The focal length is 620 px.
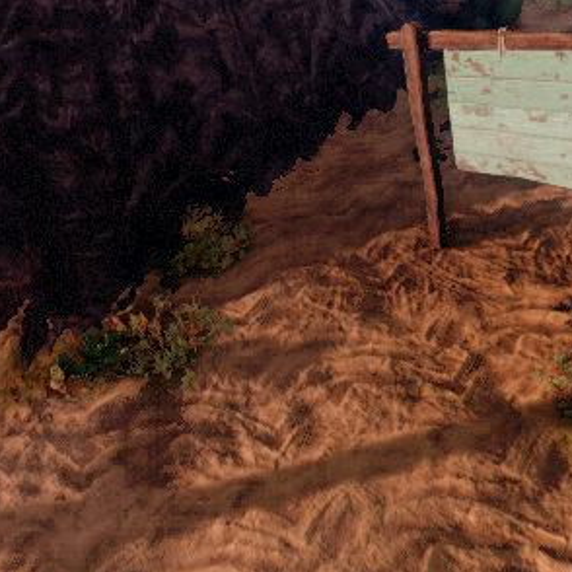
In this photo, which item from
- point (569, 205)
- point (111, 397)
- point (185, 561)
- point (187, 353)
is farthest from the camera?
point (569, 205)

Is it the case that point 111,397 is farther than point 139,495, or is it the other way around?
point 111,397

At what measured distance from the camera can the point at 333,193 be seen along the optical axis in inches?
299

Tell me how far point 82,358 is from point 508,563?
3579 millimetres

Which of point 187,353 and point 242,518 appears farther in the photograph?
point 187,353

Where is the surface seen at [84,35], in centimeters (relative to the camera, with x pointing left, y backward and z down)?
(251, -718, -311)

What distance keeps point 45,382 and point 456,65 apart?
451cm

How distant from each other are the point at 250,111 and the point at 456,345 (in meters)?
4.91

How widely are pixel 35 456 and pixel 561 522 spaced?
353 centimetres

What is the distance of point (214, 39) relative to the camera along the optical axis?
8.58 metres

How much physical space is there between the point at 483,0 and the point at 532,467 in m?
10.8

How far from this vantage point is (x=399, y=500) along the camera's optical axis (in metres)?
4.23

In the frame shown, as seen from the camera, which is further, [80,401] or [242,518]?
[80,401]

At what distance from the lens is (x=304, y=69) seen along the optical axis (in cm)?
955

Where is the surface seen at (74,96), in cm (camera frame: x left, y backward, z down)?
(247, -685, -222)

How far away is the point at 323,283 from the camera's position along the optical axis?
6251 millimetres

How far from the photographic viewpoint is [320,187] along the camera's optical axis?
788 centimetres

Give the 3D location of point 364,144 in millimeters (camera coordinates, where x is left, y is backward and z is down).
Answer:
(-1117, -8854, -2071)

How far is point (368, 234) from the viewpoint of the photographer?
22.3ft

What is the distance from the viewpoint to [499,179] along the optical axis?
290 inches

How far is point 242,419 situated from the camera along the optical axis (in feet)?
16.4

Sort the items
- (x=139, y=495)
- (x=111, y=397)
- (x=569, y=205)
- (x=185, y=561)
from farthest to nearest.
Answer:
(x=569, y=205) > (x=111, y=397) > (x=139, y=495) > (x=185, y=561)

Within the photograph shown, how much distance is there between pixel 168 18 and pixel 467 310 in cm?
556
